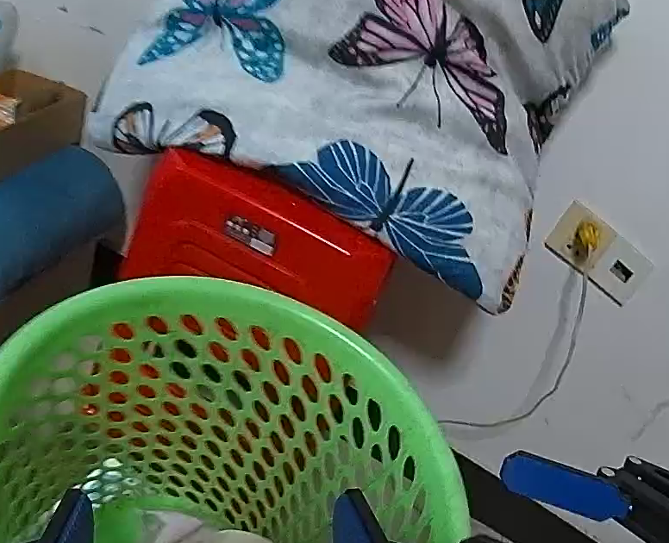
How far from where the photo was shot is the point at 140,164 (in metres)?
0.923

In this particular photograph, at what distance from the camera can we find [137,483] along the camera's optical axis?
1.293 feet

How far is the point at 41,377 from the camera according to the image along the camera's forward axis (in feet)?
0.808

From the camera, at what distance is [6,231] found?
69.8cm

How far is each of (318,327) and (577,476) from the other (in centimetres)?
18.9

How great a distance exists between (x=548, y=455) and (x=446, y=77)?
735mm

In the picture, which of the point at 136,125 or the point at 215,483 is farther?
the point at 136,125

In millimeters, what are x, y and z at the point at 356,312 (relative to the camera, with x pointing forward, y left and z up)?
(551, -23, -42)

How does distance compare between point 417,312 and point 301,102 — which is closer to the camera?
point 301,102

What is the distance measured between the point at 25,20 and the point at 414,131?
0.825 m

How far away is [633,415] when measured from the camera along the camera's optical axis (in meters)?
0.832

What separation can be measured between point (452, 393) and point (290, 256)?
1.767ft

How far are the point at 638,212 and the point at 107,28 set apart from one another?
910mm

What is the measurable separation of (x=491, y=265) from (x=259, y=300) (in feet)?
1.019

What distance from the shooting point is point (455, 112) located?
54.5cm

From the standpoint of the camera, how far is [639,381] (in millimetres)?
804

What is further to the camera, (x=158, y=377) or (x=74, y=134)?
(x=74, y=134)

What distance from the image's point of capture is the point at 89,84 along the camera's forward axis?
889 millimetres

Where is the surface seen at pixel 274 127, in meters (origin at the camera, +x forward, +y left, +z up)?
(0.543, 0.057, 0.152)

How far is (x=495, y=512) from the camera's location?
105.8 centimetres

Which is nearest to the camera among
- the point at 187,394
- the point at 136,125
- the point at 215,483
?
the point at 187,394

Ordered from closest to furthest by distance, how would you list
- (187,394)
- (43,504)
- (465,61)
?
(43,504) → (187,394) → (465,61)

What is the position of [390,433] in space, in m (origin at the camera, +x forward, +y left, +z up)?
(0.325, -0.038, -0.101)
